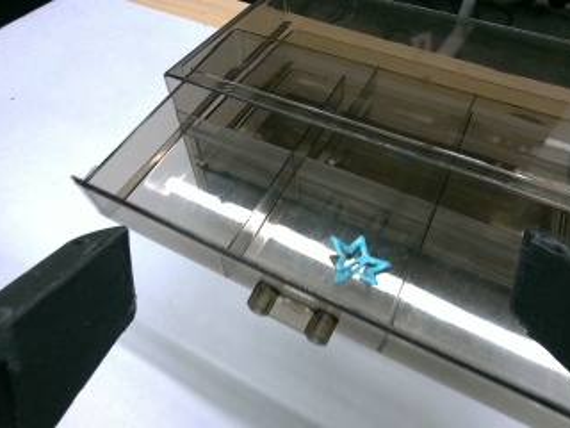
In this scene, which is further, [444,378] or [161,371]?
[161,371]

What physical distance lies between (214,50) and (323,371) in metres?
0.193

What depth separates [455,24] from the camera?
0.236m

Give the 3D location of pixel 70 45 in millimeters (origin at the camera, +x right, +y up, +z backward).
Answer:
(-231, 181, -414)

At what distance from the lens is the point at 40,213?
0.284 metres

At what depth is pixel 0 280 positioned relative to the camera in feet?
0.827

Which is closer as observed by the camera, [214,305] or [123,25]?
[214,305]

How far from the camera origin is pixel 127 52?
405mm

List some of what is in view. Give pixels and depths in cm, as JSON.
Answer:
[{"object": "handle", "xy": [293, 312], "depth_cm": 15.0}]

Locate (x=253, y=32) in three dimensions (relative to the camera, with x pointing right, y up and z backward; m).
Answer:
(-0.020, 0.117, -0.250)

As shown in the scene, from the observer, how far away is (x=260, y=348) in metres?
0.224

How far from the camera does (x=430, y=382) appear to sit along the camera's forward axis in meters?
0.211

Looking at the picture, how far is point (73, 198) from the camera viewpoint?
29.1 centimetres

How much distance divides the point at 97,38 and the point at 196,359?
14.80 inches

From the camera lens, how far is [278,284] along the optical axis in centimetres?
14.7

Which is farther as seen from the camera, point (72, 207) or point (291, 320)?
point (72, 207)

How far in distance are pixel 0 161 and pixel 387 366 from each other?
0.333 m

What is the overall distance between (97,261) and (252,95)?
0.457 feet
